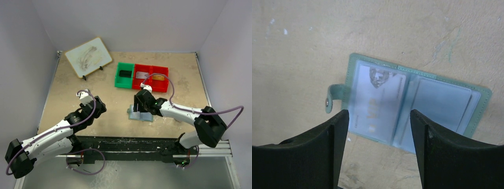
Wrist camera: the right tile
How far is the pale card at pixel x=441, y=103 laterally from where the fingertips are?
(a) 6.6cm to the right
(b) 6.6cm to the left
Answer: a
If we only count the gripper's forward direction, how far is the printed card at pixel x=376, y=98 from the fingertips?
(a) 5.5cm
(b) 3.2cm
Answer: b
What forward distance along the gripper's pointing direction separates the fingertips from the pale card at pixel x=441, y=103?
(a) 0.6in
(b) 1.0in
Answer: a
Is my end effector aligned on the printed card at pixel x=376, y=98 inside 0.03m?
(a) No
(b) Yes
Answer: b
